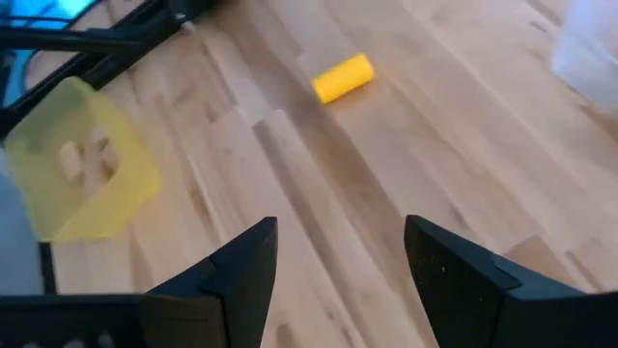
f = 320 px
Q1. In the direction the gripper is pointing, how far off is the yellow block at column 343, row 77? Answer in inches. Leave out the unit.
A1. 9.8

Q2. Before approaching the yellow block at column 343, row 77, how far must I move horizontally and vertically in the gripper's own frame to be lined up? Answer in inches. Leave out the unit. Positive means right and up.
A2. (0.7, 1.4)

